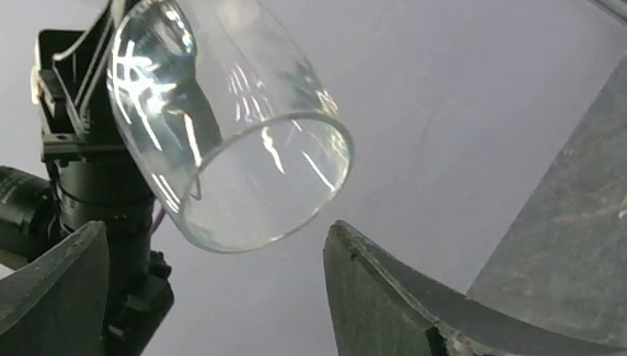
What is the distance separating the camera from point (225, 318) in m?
0.801

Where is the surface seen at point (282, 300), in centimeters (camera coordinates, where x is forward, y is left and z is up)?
(81.3, 4.9, -18.0)

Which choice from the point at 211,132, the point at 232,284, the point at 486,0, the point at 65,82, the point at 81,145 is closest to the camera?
the point at 211,132

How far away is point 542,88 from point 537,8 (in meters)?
0.119

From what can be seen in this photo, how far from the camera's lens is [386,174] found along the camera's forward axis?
0.840 meters

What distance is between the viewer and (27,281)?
94mm

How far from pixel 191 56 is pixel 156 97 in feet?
0.056

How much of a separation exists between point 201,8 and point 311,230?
0.652 metres

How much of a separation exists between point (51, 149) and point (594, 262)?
53.5 cm

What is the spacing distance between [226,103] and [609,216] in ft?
1.854

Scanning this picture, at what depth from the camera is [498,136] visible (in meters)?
0.865

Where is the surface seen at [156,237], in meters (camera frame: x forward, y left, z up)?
(0.784, 0.231, -0.087)

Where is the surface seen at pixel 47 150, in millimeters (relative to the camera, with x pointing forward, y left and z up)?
(248, 128, 13)

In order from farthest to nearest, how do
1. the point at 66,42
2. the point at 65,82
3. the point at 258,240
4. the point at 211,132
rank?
the point at 66,42, the point at 65,82, the point at 258,240, the point at 211,132

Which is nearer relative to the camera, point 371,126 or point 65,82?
point 65,82

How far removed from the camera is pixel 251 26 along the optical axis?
182 millimetres

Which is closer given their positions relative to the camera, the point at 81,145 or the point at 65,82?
the point at 81,145

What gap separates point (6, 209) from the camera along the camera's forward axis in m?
0.315

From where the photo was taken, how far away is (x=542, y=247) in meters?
0.685

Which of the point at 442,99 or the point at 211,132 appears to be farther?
the point at 442,99

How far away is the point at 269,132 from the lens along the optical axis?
0.168 meters

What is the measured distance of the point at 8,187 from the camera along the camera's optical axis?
12.74 inches

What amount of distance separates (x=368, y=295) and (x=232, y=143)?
0.219 feet
